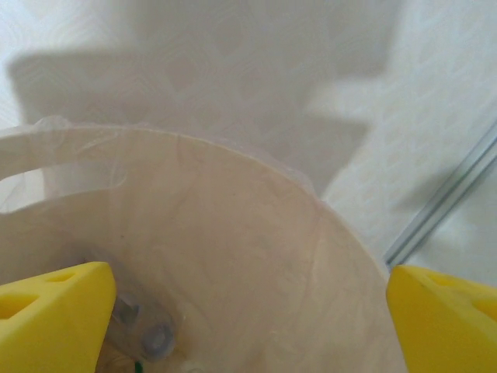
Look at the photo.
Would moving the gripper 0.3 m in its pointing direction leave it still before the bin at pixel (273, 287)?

no

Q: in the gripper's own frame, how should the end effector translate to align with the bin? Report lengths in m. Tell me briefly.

0.019 m right and 0.129 m down should do it.

